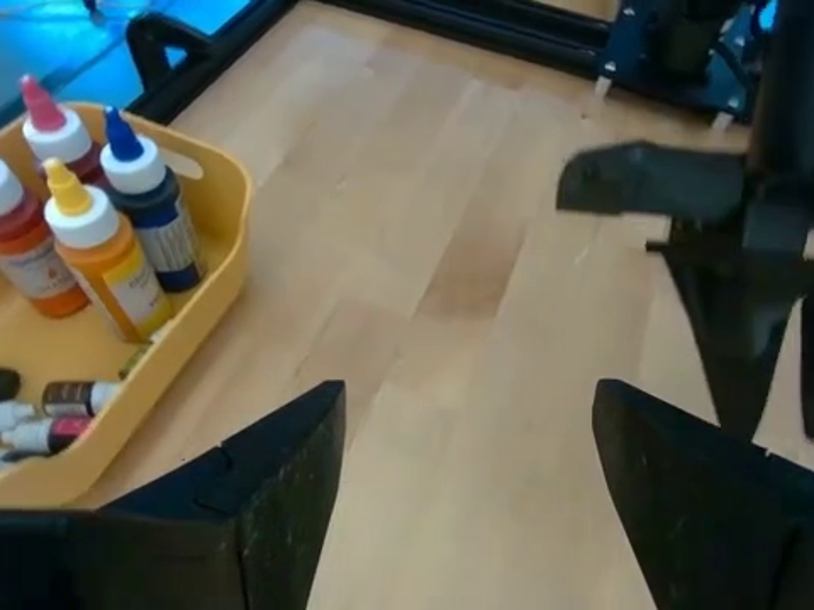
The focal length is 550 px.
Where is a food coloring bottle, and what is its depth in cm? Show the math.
Pixel: (99, 246)
Edge pixels: (71, 268), (130, 227)
Apparent size = √((130 - 71)² + (268 - 227)²) = 72 px
Physical size ≈ 3.2 cm
Distance = focal length × physical size / apparent size = 550 × 3.2 / 72 = 24.4 cm
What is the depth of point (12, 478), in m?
0.20
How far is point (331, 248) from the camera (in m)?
0.37
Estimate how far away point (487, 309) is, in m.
0.35
